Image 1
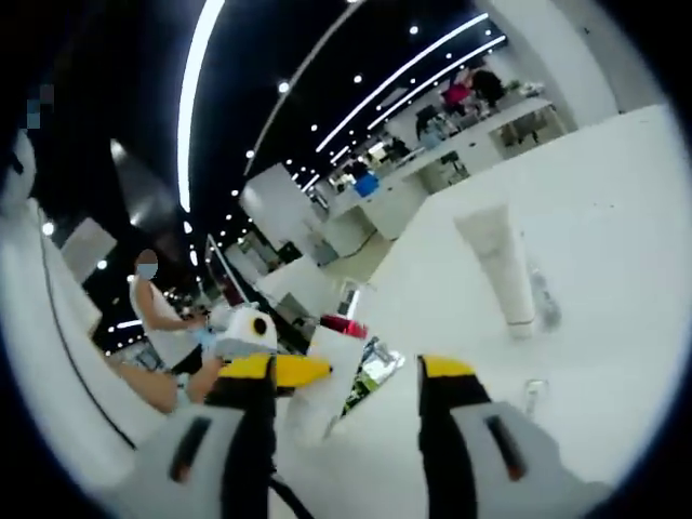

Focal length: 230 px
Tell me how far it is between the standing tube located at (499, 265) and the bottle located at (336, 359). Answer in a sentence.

Measured point to point, the standing tube located at (499, 265) and the bottle located at (336, 359) are 17.7 centimetres apart.

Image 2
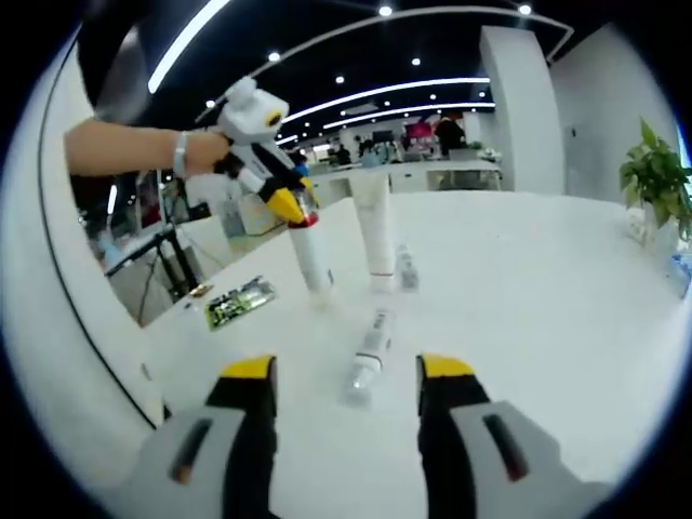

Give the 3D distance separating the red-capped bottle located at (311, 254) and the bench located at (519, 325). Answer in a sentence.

The bench located at (519, 325) lies at a distance from the red-capped bottle located at (311, 254) of about 29.6 centimetres.

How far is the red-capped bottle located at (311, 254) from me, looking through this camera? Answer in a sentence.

The depth at the red-capped bottle located at (311, 254) is 29.9 centimetres.

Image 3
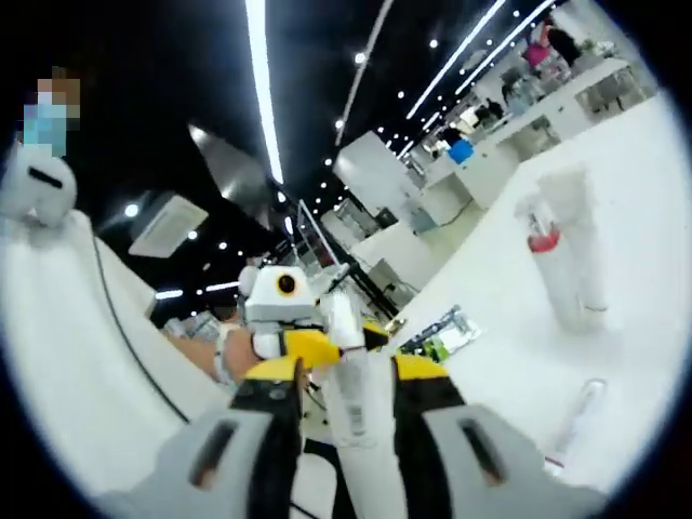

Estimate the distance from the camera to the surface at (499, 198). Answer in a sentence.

The surface at (499, 198) sits 68.7 centimetres from the camera.

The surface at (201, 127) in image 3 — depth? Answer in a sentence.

In camera coordinates, the surface at (201, 127) in image 3 has a depth of 49.1 centimetres.

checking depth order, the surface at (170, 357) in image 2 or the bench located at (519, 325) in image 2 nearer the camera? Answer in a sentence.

Between the surface at (170, 357) in image 2 and the bench located at (519, 325) in image 2, the one that comes first in depth is the bench located at (519, 325) in image 2.

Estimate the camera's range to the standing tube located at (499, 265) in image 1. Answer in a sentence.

The standing tube located at (499, 265) in image 1 is at a depth of 18.9 centimetres.

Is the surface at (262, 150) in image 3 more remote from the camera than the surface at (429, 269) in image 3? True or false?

true

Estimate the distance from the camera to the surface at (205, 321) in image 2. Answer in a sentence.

From the look of it, the surface at (205, 321) in image 2 is 37.1 centimetres from the camera.

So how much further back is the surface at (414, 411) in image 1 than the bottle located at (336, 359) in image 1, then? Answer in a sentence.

Depth-wise, the surface at (414, 411) in image 1 exceeds the bottle located at (336, 359) in image 1 by 7.3 centimetres.

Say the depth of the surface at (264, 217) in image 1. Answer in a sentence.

Relative to the camera, the surface at (264, 217) in image 1 sits at a depth of 450.1 centimetres.

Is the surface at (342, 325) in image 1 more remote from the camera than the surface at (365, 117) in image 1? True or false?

false

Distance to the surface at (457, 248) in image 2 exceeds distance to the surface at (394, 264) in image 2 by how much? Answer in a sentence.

From the viewpoint, the surface at (457, 248) in image 2 is farther than the surface at (394, 264) in image 2 by approximately 9.9 centimetres.

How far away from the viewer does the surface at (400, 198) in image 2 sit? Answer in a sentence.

The surface at (400, 198) in image 2 appears at a camera distance of 98.4 centimetres.

